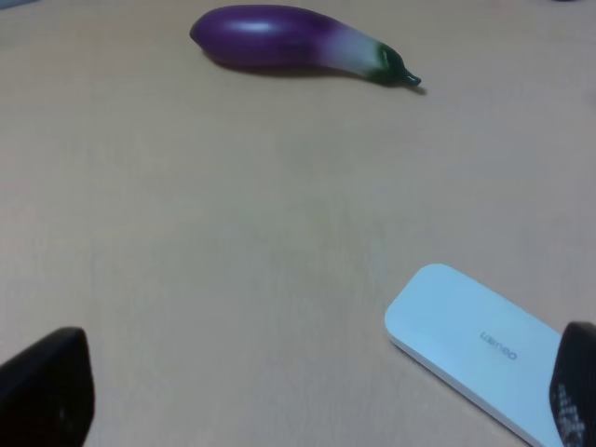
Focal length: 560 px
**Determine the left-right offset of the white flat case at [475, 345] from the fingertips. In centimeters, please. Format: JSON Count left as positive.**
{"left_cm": -9.7}

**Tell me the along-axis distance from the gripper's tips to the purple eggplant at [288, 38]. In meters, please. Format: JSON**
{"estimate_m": 0.413}

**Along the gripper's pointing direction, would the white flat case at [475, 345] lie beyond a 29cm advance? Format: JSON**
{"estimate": false}

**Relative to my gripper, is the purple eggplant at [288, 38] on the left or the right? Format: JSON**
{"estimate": "left"}

